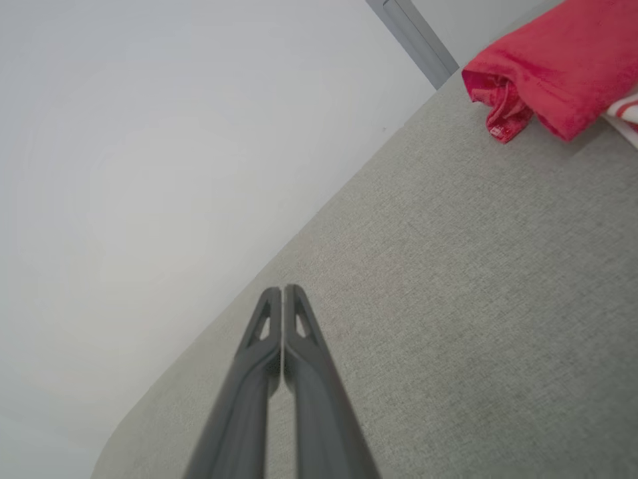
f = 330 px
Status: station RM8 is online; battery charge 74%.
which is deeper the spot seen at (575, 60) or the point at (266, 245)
the point at (266, 245)
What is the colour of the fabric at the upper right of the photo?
The fabric is predominantly red.
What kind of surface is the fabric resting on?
A grey, textured surface
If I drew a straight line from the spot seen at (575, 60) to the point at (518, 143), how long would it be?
approx. 58 mm
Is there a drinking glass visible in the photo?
No, there is not.
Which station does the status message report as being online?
Station RM8
